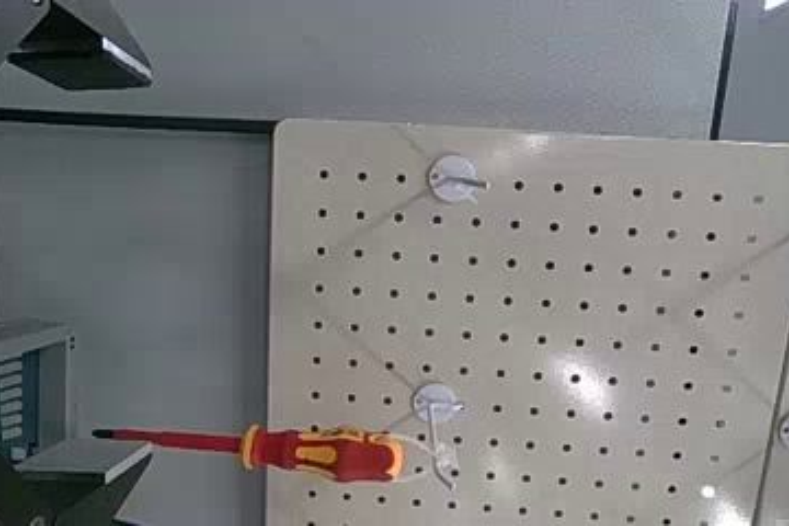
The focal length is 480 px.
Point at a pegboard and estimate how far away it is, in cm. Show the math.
Pixel: (584, 296)
Edge pixels: (269, 322), (784, 334)
Span in pixels = √((784 − 269)² + (334 − 322)²) = 515 px
True span ≈ 39.3 cm
Distance from the camera = focal length × true span ÷ span in pixels = 480 × 39.3 ÷ 515 = 36.6 cm
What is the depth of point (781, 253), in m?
0.347
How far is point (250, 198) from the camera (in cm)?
39.2
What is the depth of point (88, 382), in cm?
42.5
